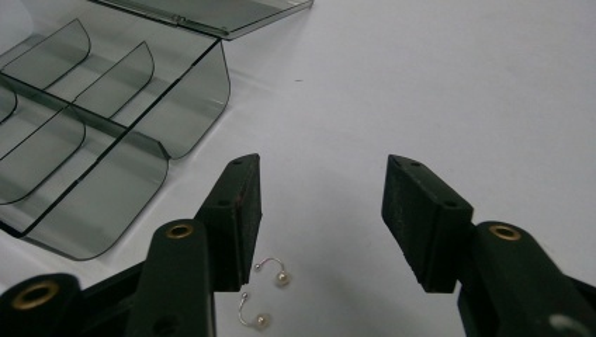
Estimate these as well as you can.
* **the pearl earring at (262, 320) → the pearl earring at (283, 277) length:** 0.020 meters
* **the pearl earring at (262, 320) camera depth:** 0.129 meters
